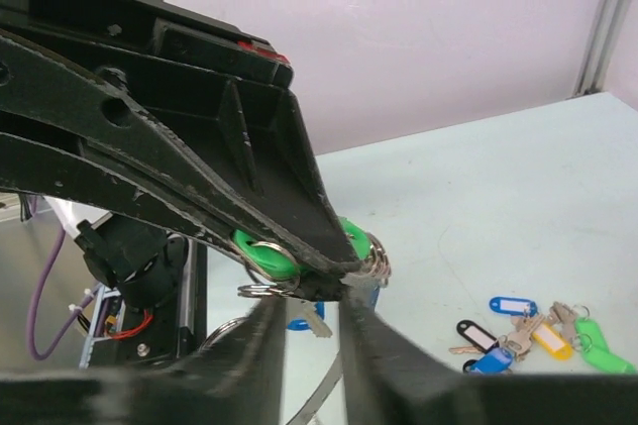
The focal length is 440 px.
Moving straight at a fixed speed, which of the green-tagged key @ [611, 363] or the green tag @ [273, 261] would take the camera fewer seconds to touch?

The green tag

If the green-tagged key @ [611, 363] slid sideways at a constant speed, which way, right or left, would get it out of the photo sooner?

Right

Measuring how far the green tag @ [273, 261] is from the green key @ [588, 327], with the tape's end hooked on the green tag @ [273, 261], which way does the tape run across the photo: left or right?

Right

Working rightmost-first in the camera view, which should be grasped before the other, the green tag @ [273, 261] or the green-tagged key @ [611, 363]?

The green-tagged key

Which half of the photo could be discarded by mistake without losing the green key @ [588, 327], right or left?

Left

